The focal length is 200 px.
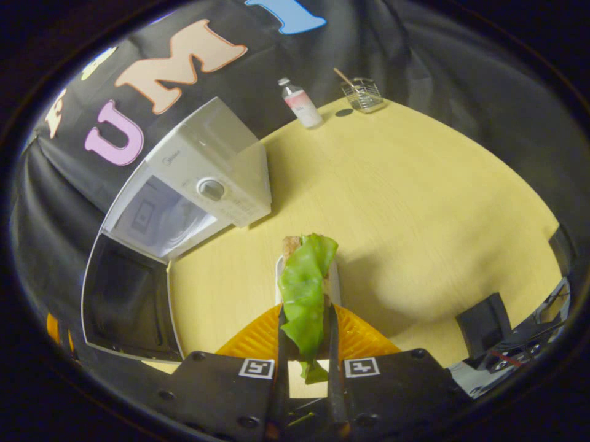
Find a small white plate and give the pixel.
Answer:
(279, 277)

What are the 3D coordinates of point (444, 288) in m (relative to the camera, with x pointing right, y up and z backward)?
(0.170, -0.087, -0.164)

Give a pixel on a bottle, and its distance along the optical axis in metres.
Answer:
(302, 103), 0.415 metres

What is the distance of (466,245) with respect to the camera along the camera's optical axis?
17.1 centimetres

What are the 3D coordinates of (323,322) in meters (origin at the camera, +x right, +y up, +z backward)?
(0.017, -0.073, -0.108)

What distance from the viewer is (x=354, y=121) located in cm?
41.9

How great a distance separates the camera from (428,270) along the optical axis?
18.7 cm

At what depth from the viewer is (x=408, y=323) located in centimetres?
16.6

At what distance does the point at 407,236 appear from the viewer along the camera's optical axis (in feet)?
0.74

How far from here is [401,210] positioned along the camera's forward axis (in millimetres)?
247

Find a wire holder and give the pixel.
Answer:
(362, 96)

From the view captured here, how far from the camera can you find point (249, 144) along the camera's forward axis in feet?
1.42

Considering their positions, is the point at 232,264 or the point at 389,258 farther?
the point at 232,264

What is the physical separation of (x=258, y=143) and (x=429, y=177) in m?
0.45

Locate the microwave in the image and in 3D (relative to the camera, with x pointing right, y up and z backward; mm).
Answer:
(218, 166), at (-116, 94, -271)

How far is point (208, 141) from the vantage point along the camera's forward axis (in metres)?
0.27

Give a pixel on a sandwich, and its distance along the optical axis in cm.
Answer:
(305, 285), 11.8 cm

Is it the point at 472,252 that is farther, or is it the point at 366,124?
the point at 366,124

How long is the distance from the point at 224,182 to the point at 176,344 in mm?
451

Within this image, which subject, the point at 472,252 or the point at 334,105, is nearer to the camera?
the point at 472,252

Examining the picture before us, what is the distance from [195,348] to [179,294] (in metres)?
0.17

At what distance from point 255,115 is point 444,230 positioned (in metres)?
0.62
